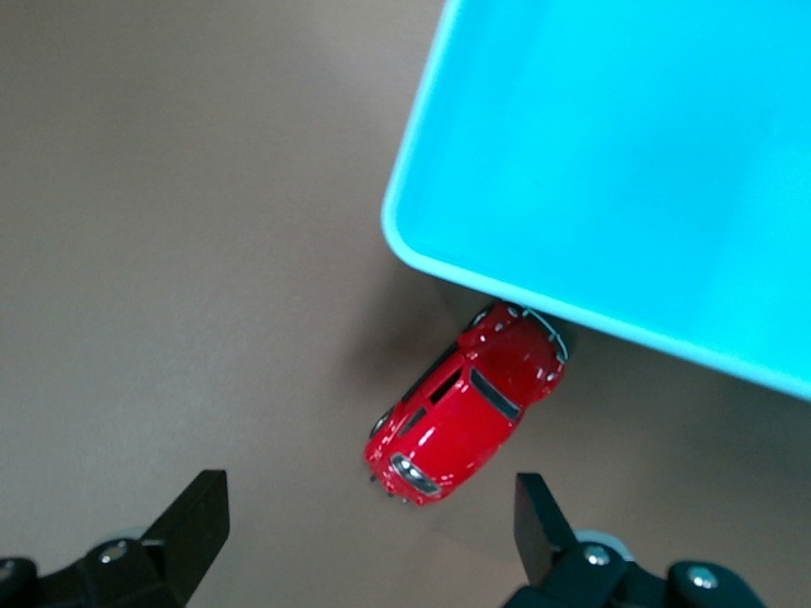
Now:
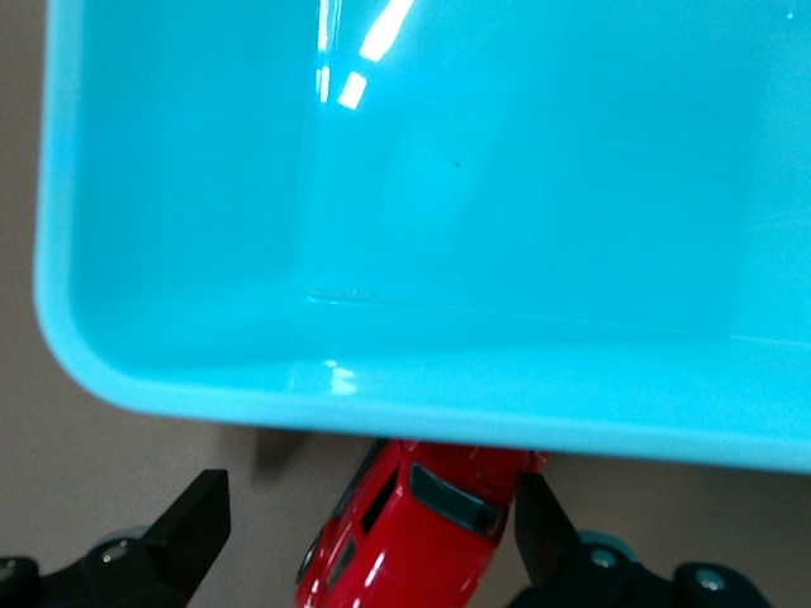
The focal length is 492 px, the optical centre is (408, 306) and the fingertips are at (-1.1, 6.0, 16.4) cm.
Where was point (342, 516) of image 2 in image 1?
[412, 396]
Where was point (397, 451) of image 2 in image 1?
[462, 358]
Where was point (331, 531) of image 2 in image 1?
[401, 406]
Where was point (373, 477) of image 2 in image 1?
[442, 372]
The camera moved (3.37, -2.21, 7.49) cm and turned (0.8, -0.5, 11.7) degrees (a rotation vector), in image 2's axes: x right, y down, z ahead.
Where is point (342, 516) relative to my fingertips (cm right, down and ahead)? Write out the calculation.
Same point in image 1: (412, 396)
Lens distortion: small
Without the rotation = (412, 396) rotated by (-0.8, 0.5, -11.7) degrees = (435, 400)
Disparity in y = 400 - 516 = -116 px
Pixels from centre = 400 - 306 = 94 px
Depth = (focal length × move down - pixels from centre × move ahead) / disparity = (492 × (-2.21) - 94 × 7.49) / (-116) = (-1087.32 - 704.06) / (-116) = -1791.38 / (-116) = 15.4 cm
Right of the camera = (x - centre x) × depth / focal length = (342 - 408) × 15.4 / 492 = -2.1 cm
Down from the camera = (y - centre y) × depth / focal length = (516 - 306) × 15.4 / 492 = 6.6 cm
Offset = (right, down, depth) - fingertips = (-2.1, 6.6, 15.4) - (-1.1, 6.0, 16.4) = (-1.0, 0.6, -1.0) cm
Between the fingers? yes
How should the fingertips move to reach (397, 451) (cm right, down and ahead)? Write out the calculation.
Same point in image 1: (462, 358)
Lens distortion: small
Without the rotation = (462, 358) rotated by (-0.8, 0.5, -11.7) degrees = (477, 352)
Disparity in y = 352 - 451 = -99 px
Pixels from centre = 352 - 306 = 46 px
Depth = (focal length × move down - pixels from centre × move ahead) / disparity = (492 × (-2.21) - 46 × 7.49) / (-99) = (-1087.32 - 344.54) / (-99) = -1431.86 / (-99) = 14.5 cm
Right of the camera = (x - centre x) × depth / focal length = (397 - 408) × 14.5 / 492 = -0.3 cm
Down from the camera = (y - centre y) × depth / focal length = (451 - 306) × 14.5 / 492 = 4.3 cm
Offset = (right, down, depth) - fingertips = (-0.3, 4.3, 14.5) - (-1.1, 6.0, 16.4) = (0.8, -1.7, -1.9) cm
Between the fingers? no
